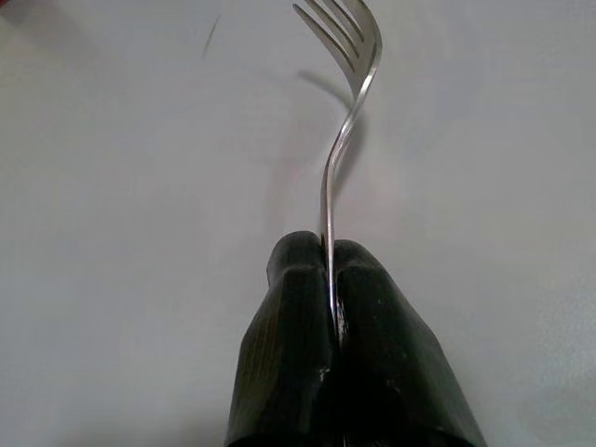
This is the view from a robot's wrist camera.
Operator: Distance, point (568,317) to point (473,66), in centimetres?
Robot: About 7.9cm.
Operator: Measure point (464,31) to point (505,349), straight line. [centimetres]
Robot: About 10.0cm.
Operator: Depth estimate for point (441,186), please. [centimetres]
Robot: About 11.2cm.
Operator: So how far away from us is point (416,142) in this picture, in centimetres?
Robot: About 11.8cm.
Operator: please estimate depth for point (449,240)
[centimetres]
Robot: About 10.6cm.
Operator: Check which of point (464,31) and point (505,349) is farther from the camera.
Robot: Point (464,31).
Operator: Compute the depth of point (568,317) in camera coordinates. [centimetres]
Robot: About 9.3cm.
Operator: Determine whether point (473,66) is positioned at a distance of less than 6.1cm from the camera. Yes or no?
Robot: No.
